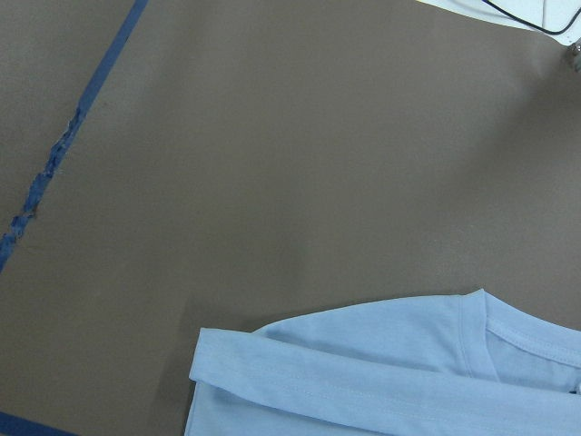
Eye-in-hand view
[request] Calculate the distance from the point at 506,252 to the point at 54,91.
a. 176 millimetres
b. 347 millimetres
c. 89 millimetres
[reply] b
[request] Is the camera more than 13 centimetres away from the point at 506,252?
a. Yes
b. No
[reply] a
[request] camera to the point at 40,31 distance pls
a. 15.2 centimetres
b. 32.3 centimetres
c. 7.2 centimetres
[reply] b
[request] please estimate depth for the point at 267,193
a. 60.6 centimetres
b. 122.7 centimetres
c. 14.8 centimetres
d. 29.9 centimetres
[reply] d
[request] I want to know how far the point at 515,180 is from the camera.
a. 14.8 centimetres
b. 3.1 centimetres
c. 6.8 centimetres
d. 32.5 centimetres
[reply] d
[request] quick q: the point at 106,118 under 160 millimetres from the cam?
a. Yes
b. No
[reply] b
